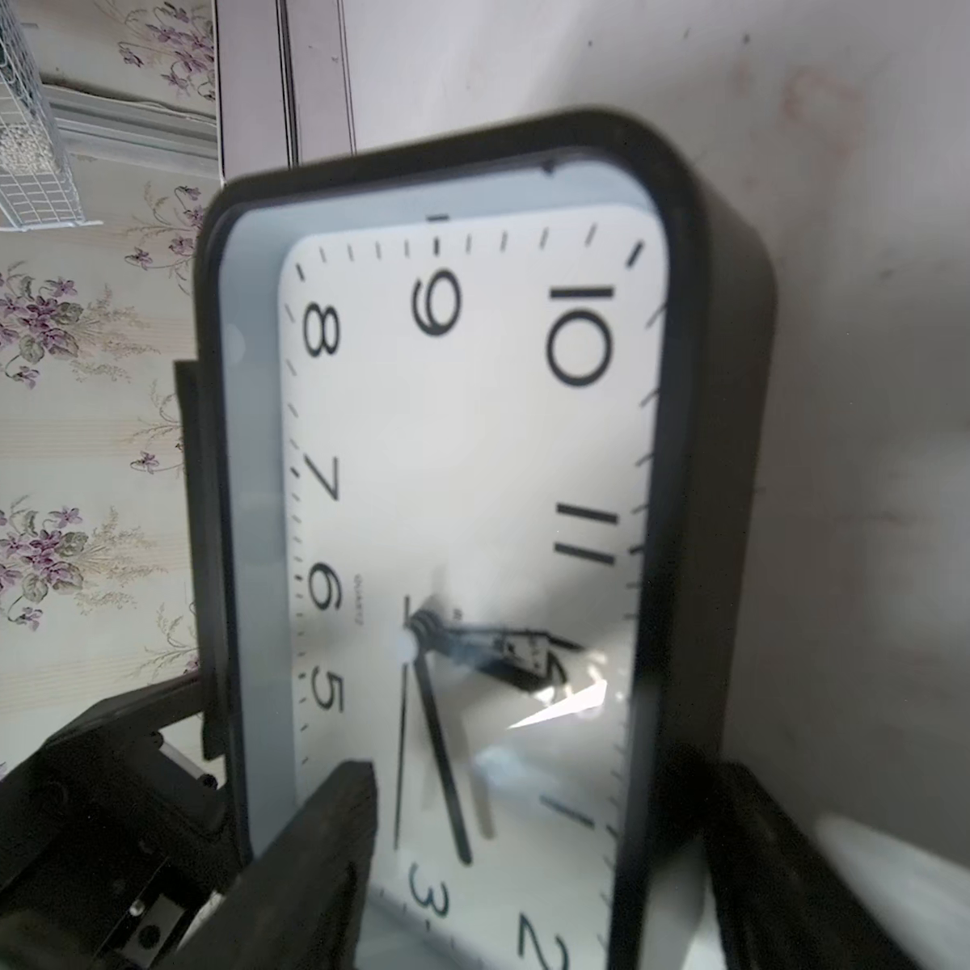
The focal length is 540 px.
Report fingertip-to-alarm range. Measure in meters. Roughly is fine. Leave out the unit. 0.08
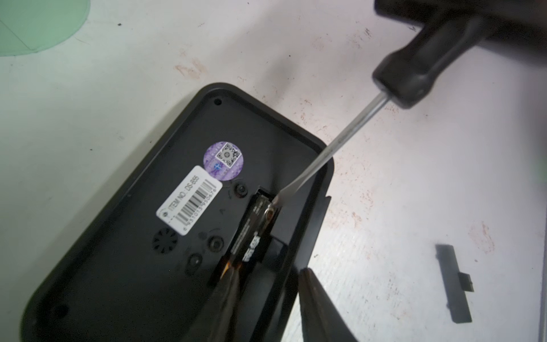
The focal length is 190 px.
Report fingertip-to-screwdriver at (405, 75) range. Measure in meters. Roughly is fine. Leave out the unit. 0.10
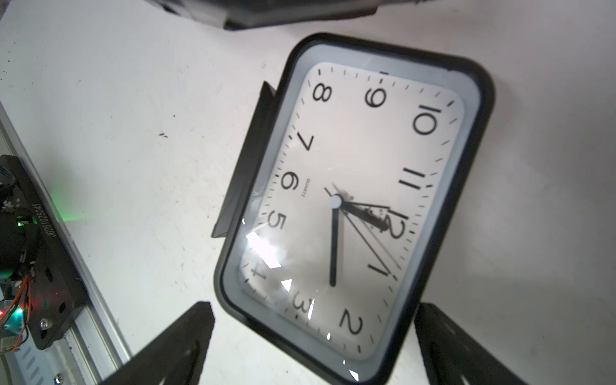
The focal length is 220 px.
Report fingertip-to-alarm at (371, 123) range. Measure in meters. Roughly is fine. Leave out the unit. 0.09
